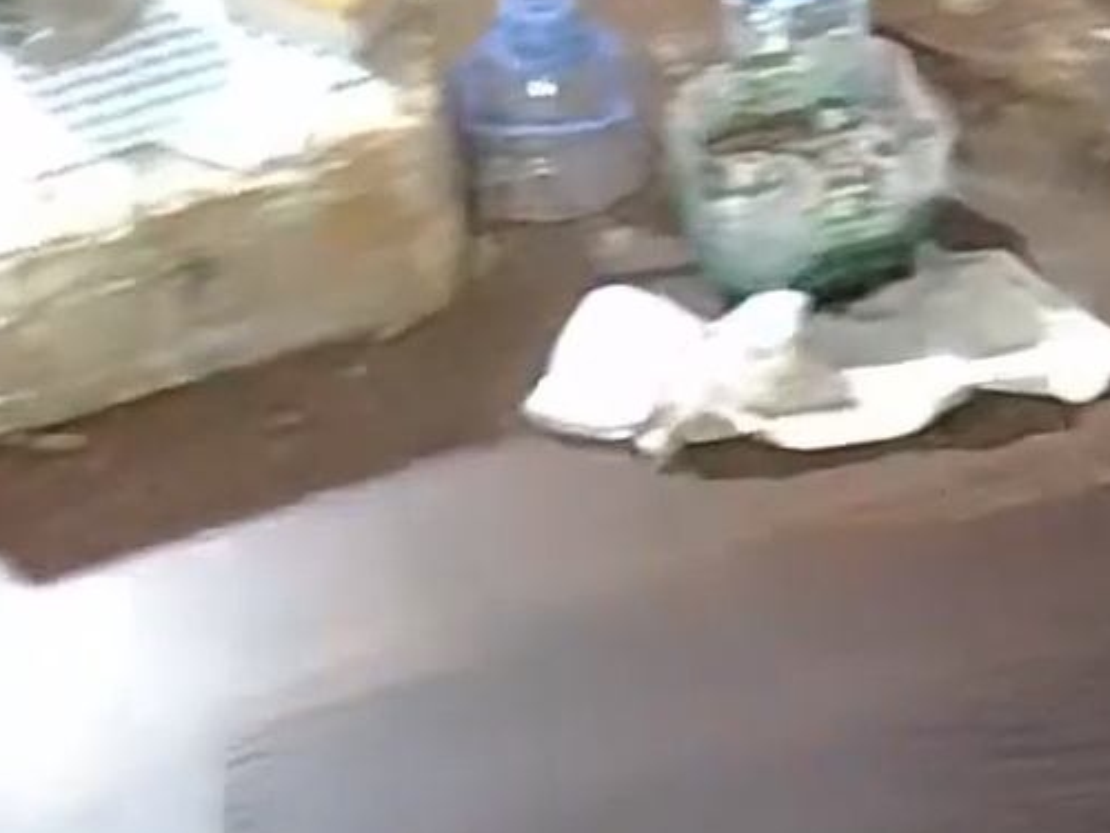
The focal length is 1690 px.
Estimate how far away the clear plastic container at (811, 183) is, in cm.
67.4
